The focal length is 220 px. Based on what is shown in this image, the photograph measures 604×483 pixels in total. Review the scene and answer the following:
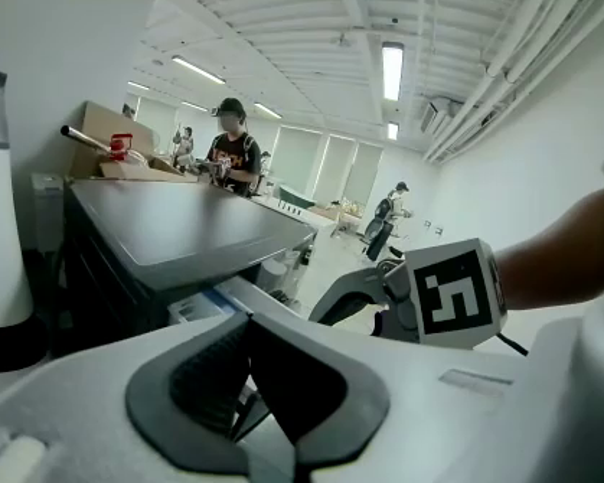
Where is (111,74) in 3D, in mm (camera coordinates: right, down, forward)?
(-1192, -1082, 795)

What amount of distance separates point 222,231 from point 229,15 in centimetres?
289.7

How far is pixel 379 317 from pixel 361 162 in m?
4.988

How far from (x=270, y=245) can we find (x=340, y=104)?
15.189 ft

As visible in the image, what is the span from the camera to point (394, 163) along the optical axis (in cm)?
454.0

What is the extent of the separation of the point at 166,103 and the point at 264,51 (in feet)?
9.850

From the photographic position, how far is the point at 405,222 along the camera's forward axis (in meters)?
4.822

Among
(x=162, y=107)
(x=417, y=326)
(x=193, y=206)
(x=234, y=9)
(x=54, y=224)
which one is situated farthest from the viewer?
(x=162, y=107)

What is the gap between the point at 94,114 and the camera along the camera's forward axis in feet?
2.604

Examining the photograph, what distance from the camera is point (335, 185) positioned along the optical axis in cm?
491.6

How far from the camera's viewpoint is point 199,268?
28.7 centimetres

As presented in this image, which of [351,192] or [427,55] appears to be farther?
[351,192]

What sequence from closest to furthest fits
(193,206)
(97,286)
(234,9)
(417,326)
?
1. (417,326)
2. (97,286)
3. (193,206)
4. (234,9)

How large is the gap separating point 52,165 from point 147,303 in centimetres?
149.4

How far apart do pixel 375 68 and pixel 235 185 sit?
2213 mm

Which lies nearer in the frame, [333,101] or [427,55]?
[427,55]

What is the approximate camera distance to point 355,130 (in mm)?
4459

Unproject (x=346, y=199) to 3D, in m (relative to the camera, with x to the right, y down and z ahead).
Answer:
(1.045, -0.942, 5.038)

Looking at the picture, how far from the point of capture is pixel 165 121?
396.8cm

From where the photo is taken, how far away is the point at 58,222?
61.7cm

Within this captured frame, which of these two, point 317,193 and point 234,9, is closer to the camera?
point 234,9

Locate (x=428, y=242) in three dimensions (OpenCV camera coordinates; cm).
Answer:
(240.1, 7.8, 405.8)

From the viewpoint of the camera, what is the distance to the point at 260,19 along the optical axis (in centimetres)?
169.0
